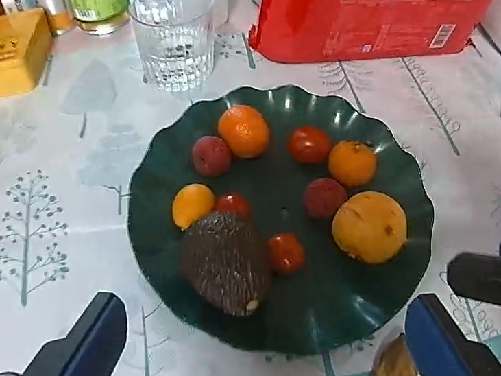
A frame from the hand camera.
- Name the smaller of the two real objects: the avocado or the dark green wavy plate located at (337,300).
- The avocado
- Relative to the dark green wavy plate located at (337,300), how far left/right, up/down and forward/back is the avocado located at (223,254), using the camera's directions? [mm] No need to be exact.
- 80 mm to the left / 41 mm up / 39 mm back
